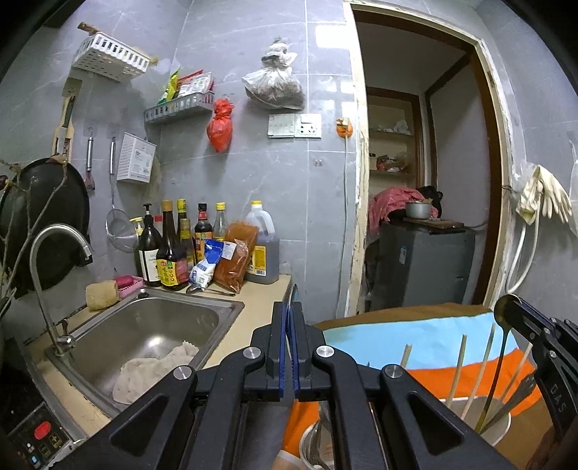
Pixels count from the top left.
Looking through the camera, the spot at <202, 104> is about 0.574 m away.
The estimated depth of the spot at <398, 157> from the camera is 1.765 m.
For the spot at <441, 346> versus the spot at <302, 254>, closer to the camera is the spot at <441, 346>.
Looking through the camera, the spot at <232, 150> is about 0.689 m away.
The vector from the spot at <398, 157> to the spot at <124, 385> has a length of 2.362 m.
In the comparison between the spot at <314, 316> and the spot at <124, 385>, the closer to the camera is the spot at <124, 385>.
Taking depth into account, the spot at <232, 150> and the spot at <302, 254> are 0.430 m apart.
